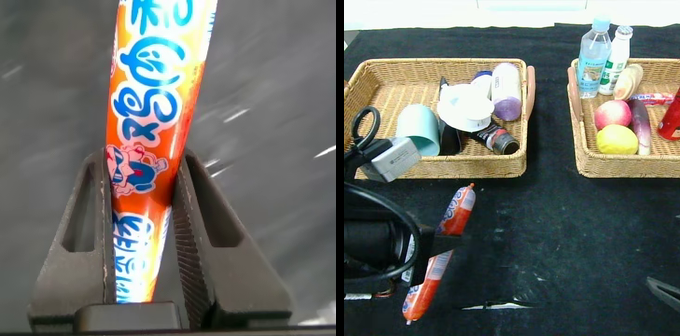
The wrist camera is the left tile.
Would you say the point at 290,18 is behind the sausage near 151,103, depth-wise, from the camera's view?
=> yes
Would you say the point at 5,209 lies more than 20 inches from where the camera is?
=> no
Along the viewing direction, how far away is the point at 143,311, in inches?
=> I'd estimate 2.4 inches.
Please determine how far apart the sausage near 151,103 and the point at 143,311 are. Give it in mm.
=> Approximately 53 millimeters.
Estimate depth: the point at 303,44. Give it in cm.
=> Depth: 27.3 centimeters.
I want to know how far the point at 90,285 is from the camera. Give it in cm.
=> The camera is 6.8 centimeters from the point at 90,285.
